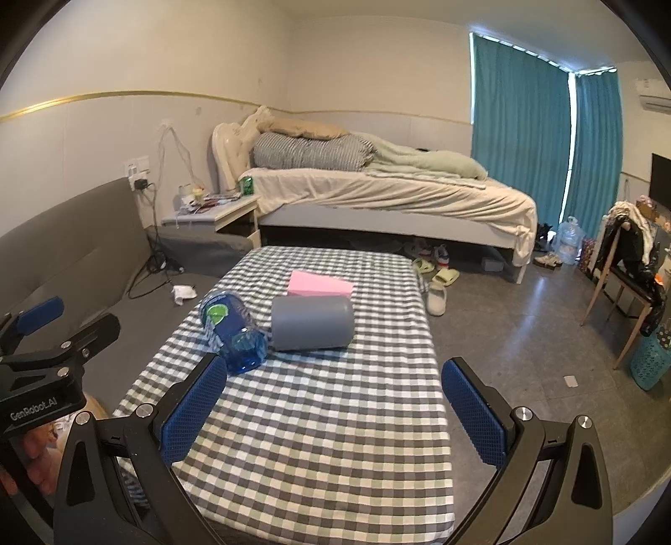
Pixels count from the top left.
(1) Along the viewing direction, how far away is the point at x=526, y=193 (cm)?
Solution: 241.1 cm
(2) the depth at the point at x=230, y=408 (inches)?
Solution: 9.8 in
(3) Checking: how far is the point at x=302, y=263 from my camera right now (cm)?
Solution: 57.0 cm
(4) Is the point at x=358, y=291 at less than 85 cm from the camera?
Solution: yes
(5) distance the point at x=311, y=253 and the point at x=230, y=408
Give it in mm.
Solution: 427 mm
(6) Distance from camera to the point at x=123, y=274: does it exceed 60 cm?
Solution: yes
